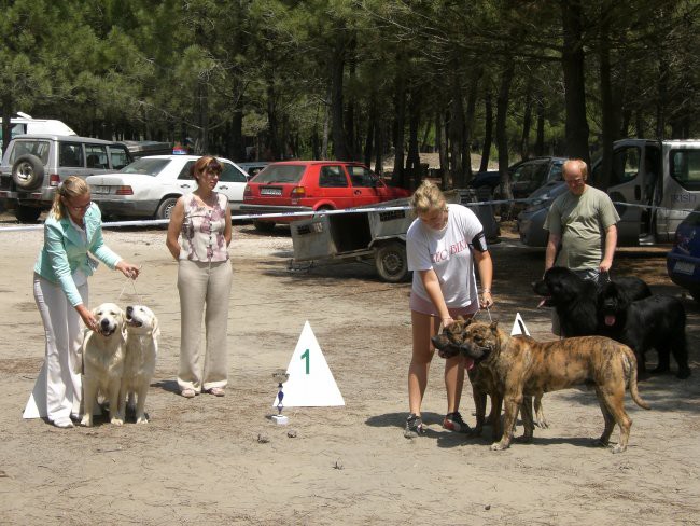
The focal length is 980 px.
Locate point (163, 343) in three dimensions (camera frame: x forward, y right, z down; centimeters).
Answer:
(1023, -196, 84)

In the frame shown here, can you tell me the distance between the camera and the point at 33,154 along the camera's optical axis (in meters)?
23.2

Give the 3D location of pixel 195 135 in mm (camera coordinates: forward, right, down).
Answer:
(44469, -7048, -5820)

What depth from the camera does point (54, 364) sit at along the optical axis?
22.6ft

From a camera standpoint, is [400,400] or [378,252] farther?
[378,252]

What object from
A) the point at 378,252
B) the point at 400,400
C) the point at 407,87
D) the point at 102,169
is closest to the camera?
the point at 400,400

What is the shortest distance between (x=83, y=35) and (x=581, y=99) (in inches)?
816

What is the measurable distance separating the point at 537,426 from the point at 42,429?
354 centimetres

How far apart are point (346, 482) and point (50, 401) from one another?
2.40 meters

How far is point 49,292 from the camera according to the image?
679 cm

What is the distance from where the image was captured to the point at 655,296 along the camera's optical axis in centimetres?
884

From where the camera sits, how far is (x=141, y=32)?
3422 cm

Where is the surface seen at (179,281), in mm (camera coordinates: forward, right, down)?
(7797, -1365, 151)

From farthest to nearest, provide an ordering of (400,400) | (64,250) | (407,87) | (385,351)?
(407,87)
(385,351)
(400,400)
(64,250)

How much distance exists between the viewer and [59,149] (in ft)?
76.6

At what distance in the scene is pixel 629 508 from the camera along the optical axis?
211 inches

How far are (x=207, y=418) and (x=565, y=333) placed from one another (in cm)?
298

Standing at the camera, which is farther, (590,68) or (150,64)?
(150,64)

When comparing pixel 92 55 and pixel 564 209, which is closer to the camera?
pixel 564 209

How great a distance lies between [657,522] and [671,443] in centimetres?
168

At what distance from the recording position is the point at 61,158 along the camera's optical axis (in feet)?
76.8

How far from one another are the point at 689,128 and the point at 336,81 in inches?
692

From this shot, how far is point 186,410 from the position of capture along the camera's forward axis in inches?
294
